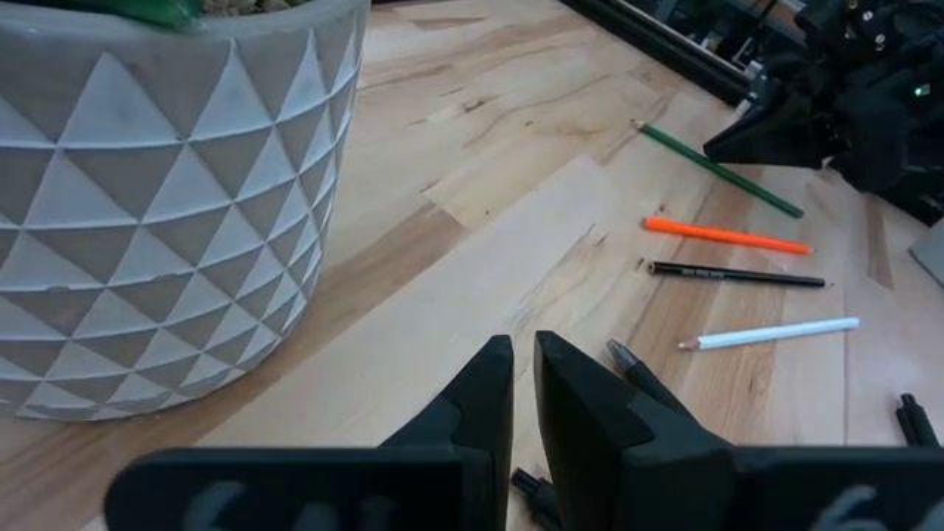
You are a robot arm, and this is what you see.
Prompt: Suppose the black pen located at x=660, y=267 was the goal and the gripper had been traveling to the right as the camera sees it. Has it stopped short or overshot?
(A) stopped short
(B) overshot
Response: A

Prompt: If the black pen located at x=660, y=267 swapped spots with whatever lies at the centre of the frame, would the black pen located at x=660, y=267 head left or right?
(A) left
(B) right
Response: A

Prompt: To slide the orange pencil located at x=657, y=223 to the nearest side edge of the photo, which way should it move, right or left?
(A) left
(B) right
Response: B

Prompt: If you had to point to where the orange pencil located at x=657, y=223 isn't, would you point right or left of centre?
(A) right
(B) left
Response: B

